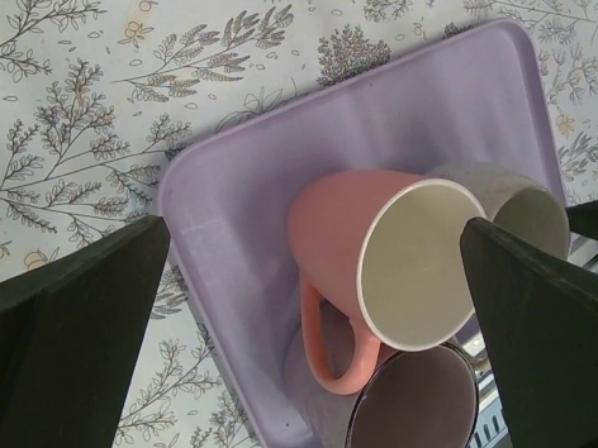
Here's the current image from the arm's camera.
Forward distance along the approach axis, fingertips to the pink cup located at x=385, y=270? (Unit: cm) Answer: 5.0
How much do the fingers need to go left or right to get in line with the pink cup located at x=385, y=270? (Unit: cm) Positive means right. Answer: +3.8
